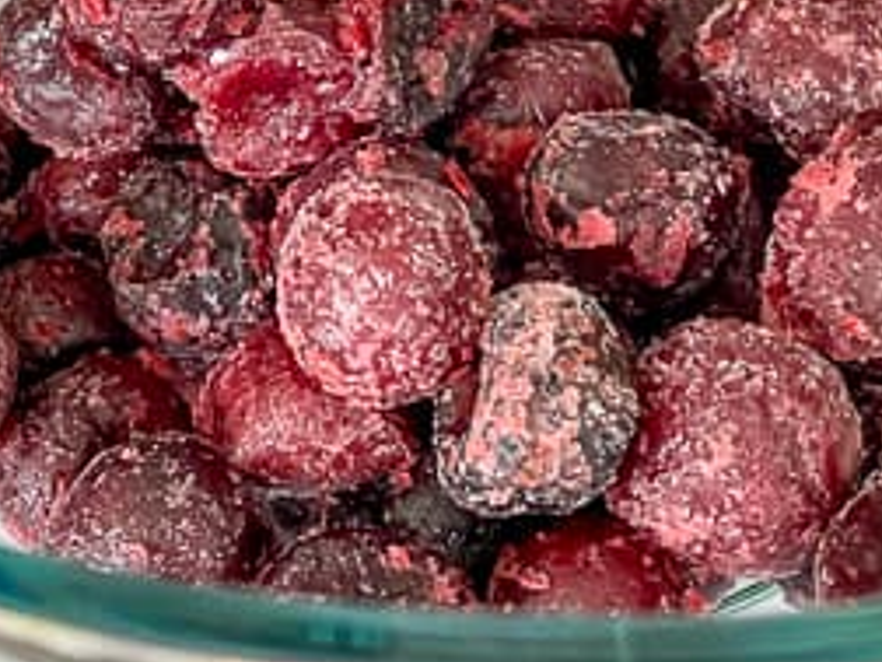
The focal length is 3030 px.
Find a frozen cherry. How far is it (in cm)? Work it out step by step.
Pixel: (736, 450)
Endpoints: (722, 583), (750, 323)
Size in the image = √((750 − 722)² + (583 − 323)²) = 262 px
Actual size ≈ 2.3 cm
Depth = focal length × actual size ÷ size in the image = 3030 × 2.3 ÷ 262 = 26.6 cm
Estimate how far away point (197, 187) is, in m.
0.29
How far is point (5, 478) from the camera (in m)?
0.29
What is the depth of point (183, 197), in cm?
29.2
